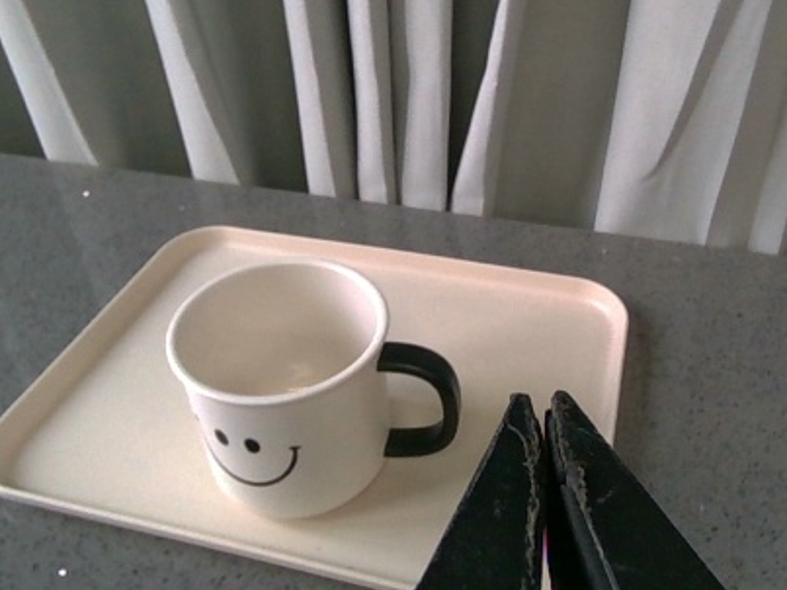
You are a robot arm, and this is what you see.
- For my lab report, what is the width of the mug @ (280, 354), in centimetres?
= 8.8
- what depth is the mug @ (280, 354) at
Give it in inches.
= 15.6
